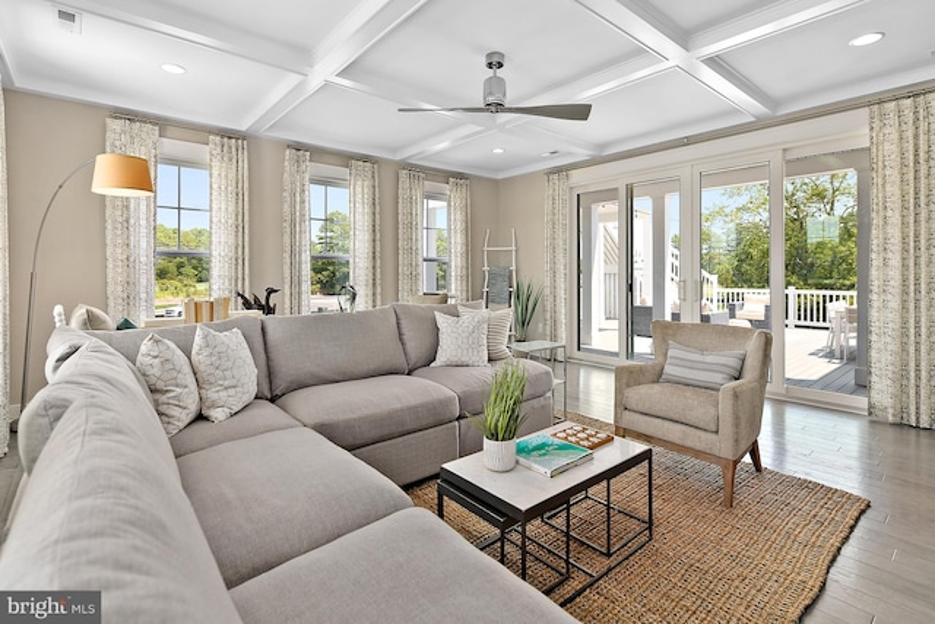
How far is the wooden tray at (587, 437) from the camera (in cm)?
218.1
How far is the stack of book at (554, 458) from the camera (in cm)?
194.2
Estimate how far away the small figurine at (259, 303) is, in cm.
410.5
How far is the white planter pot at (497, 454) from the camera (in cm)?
183.4
